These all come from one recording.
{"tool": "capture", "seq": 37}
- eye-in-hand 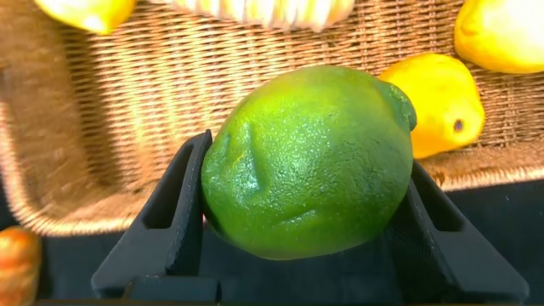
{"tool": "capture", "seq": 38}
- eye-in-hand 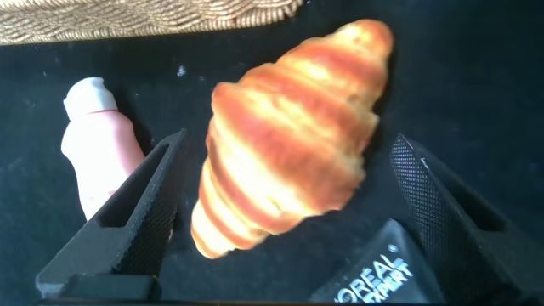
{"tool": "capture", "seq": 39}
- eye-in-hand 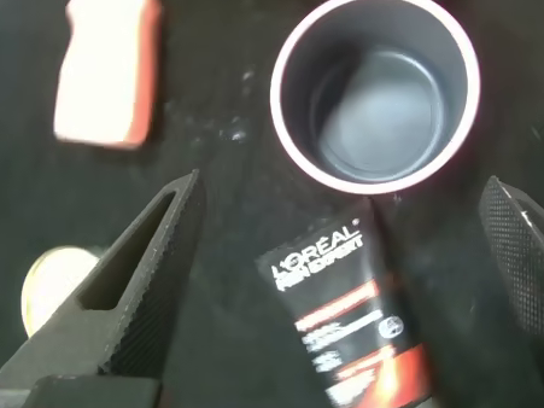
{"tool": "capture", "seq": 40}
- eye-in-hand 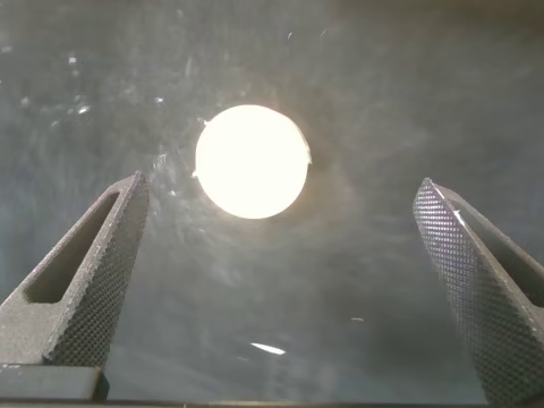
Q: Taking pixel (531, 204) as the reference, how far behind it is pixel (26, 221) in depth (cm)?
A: 8.3
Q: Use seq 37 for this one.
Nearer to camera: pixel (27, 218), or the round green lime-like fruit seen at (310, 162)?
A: round green lime-like fruit seen at (310, 162)
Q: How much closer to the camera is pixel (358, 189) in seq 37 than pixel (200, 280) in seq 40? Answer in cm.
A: 20.9
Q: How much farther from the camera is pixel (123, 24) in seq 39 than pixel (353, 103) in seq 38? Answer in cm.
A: 11.7
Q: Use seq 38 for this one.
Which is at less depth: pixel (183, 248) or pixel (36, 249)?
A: pixel (183, 248)
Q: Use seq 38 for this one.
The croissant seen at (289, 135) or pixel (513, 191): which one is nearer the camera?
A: croissant seen at (289, 135)
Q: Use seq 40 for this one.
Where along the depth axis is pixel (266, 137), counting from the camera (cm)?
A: 20.9
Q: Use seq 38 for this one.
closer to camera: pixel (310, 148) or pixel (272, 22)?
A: pixel (310, 148)
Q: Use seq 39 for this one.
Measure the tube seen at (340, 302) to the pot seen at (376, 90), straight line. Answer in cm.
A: 11.7
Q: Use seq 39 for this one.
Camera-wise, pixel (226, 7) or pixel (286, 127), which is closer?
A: pixel (286, 127)
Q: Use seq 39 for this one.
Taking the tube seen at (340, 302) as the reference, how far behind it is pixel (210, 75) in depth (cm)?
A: 4.7
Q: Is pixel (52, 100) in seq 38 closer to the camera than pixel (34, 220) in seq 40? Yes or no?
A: Yes
